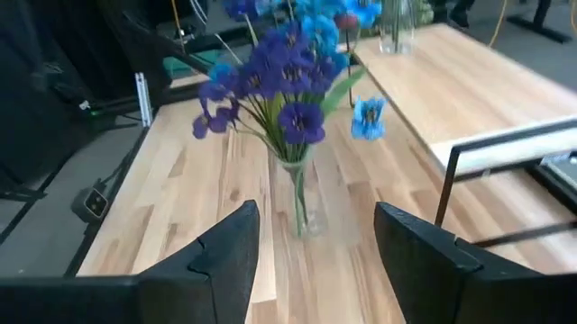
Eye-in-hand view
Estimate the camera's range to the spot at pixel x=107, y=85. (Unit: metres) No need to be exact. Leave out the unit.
2.72

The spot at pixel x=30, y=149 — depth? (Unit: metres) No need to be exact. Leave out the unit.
2.16

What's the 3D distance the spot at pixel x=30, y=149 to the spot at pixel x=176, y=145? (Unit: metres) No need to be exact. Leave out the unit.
2.25

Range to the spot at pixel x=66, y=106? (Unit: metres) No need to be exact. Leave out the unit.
0.85

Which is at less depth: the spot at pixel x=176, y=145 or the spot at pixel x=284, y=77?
spot at pixel x=284, y=77

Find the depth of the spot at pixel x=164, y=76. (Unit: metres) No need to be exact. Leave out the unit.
0.88

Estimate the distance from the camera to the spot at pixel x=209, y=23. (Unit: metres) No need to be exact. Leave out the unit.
1.28

